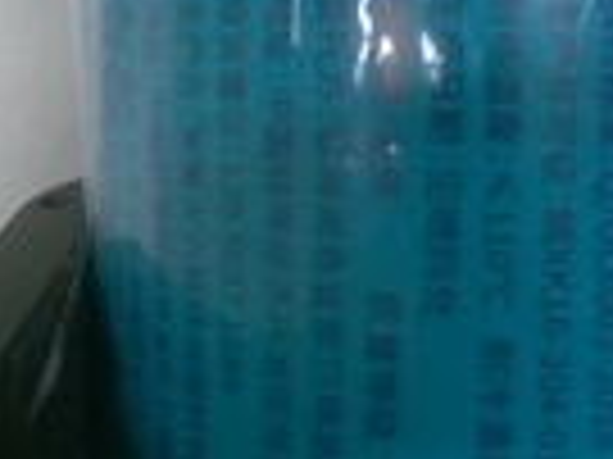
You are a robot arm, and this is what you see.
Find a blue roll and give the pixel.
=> 447,179
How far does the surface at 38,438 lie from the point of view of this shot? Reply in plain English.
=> The image puts the surface at 38,438 at a depth of 6.9 cm.
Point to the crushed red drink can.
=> I don't see any crushed red drink can in this image.
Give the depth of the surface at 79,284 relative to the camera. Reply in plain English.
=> From where the picture was taken, the surface at 79,284 is about 7.8 cm away.
